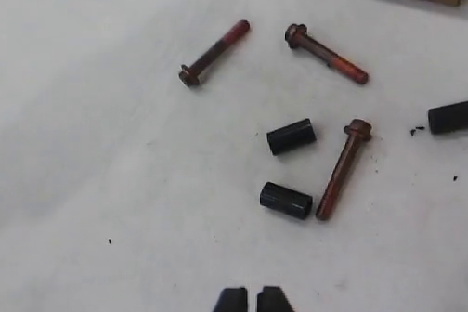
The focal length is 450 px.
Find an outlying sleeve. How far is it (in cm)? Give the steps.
Location: (458, 115)
Endpoints: (455, 103), (460, 130)
Span in pixels = √((460 − 455)² + (130 − 103)²) = 27 px
Real span ≈ 1.8 cm
Distance from the camera = focal length × real span ÷ span in pixels = 450 × 1.8 ÷ 27 = 30.0 cm
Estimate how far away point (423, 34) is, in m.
0.332
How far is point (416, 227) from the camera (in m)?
0.295
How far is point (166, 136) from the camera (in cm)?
37.2
